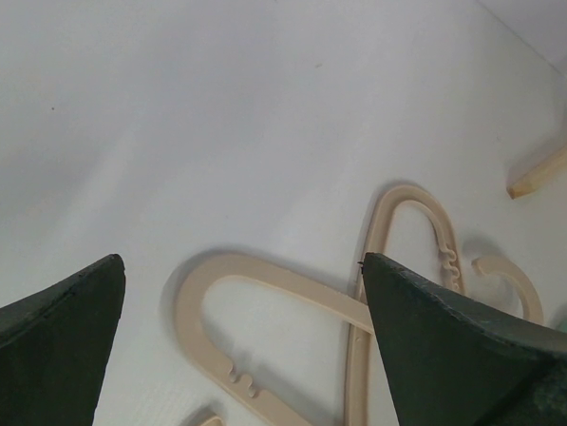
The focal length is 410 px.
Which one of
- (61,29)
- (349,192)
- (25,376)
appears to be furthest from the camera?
(349,192)

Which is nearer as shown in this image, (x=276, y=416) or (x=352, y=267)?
(x=276, y=416)

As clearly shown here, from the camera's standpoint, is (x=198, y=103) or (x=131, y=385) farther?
(x=198, y=103)

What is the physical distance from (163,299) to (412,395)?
174 millimetres

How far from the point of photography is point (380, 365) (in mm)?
302

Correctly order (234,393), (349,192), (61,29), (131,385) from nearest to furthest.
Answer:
1. (131,385)
2. (234,393)
3. (61,29)
4. (349,192)

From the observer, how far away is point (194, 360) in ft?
0.794

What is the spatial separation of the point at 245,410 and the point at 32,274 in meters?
0.149

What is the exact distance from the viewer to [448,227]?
37.0cm

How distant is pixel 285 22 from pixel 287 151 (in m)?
0.128

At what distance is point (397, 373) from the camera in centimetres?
12.0

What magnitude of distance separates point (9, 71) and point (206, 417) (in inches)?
9.73

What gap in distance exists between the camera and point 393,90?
399mm

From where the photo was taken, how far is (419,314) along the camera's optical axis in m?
0.105

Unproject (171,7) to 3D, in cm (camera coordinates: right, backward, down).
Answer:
(-8.9, -31.4, -16.2)

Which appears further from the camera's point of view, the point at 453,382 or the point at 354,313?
the point at 354,313

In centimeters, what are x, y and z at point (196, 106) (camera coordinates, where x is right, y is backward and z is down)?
(-6.5, -29.7, -7.8)

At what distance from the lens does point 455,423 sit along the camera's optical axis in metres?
0.088

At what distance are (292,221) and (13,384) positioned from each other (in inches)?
9.40

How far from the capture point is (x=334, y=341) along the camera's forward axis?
0.290 m

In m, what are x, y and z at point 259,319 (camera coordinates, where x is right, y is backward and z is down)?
(-0.016, -0.270, 0.071)

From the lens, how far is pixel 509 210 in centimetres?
42.1
